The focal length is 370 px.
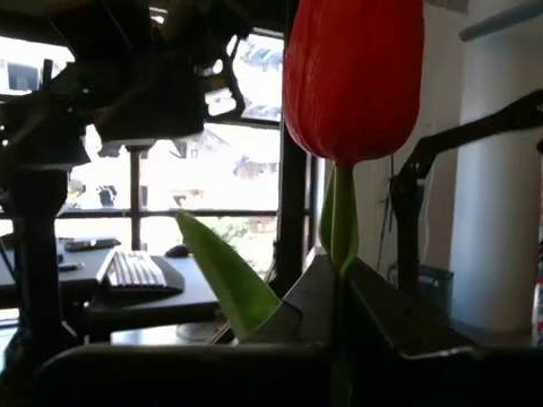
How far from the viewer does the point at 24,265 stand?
1.725ft

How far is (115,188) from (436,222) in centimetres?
263.9

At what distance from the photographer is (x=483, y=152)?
242.8cm

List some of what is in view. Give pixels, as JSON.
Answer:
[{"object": "leaf", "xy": [230, 277]}]

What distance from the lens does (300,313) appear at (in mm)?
67

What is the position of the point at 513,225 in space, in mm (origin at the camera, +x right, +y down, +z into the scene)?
(1670, 152, 2373)

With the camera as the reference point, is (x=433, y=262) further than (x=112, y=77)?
Yes

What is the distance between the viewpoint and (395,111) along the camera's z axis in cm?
9.1

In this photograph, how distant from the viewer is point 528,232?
2342 millimetres

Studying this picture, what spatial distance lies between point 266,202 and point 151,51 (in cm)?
332.2

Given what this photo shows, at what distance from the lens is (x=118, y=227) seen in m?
3.17

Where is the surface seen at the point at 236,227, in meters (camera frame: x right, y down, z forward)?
(-0.319, 0.232, 3.537)

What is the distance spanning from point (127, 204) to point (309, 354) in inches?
132.15

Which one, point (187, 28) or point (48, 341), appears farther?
point (48, 341)

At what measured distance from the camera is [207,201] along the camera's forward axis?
3.41 metres

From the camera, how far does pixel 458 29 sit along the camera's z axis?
7.841 feet

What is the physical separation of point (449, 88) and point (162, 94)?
8.843ft

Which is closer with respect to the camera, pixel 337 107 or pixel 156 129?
pixel 337 107
